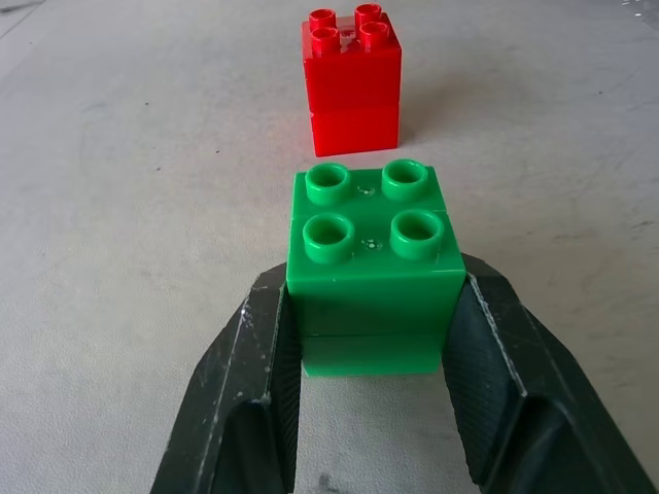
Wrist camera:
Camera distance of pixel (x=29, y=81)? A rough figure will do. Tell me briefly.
Roughly 216 mm.
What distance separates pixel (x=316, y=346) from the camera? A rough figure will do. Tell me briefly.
Approximately 93 mm.
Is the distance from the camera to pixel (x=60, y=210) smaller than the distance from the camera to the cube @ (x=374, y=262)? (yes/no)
No.
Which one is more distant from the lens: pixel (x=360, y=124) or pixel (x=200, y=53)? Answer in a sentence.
I think pixel (x=200, y=53).
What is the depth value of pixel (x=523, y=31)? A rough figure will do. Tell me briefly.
207 mm from the camera.
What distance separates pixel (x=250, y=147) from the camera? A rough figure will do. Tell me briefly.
Looks like 162 mm.
